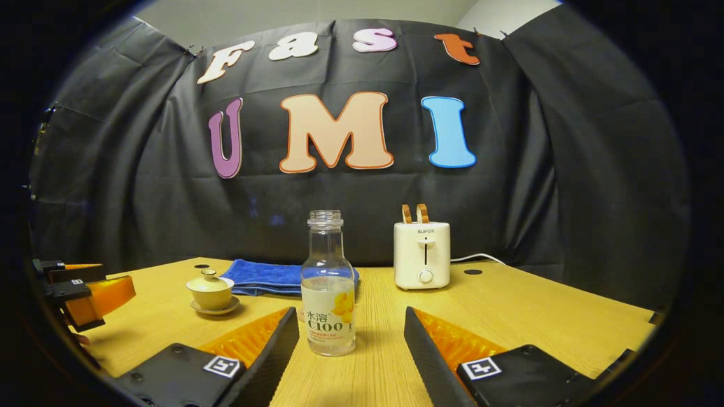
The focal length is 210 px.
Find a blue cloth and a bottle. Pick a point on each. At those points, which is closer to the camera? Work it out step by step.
Blue cloth: at (268, 281), depth: about 41.4 cm
Bottle: at (327, 272), depth: about 21.3 cm
Compare the depths: 21.3 < 41.4
Closer: bottle
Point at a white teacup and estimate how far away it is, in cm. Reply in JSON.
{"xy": [209, 288], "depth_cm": 26.8}
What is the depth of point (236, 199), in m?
0.652
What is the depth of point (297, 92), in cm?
57.0
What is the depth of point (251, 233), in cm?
67.7
